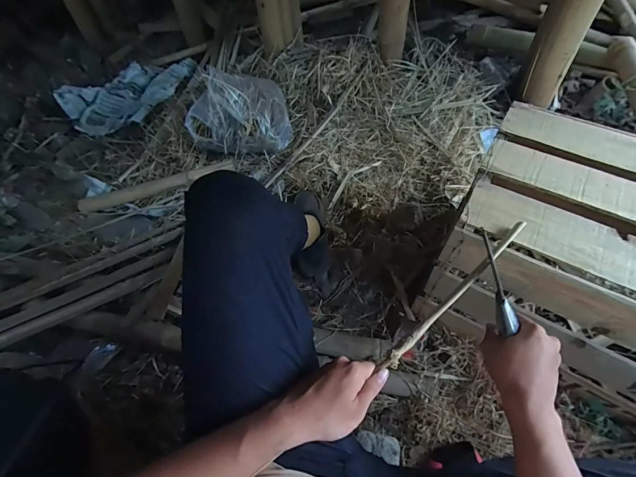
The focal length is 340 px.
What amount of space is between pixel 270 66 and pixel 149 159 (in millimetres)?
574

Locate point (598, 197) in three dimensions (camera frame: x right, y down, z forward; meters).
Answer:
(0.431, -0.063, 0.518)

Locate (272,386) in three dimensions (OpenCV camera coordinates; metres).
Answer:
(-0.053, 0.172, 0.392)

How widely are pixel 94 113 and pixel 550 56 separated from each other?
5.122ft

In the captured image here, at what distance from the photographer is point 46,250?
851 mm

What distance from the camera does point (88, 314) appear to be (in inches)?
28.70

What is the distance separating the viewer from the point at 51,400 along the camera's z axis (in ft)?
1.981

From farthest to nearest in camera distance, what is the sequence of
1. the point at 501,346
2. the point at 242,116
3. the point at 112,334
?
the point at 242,116
the point at 112,334
the point at 501,346

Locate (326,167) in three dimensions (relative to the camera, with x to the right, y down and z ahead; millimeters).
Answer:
(26, -212, 1002)

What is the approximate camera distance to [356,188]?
1001 mm

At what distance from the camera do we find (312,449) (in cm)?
40.3

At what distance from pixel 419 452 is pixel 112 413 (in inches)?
23.55

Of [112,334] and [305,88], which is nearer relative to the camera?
[112,334]

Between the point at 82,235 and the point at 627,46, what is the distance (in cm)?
174.1

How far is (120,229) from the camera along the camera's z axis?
0.908 metres

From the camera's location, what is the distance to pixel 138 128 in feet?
3.822

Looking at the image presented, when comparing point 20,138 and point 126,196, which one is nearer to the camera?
point 126,196

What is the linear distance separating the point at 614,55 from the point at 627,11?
0.537 feet

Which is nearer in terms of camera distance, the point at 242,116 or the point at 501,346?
the point at 501,346

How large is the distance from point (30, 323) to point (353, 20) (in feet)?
6.087

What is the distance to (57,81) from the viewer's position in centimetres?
137.4

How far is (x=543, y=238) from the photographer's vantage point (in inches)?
18.92

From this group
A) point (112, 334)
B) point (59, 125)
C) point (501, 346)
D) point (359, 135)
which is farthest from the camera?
point (59, 125)
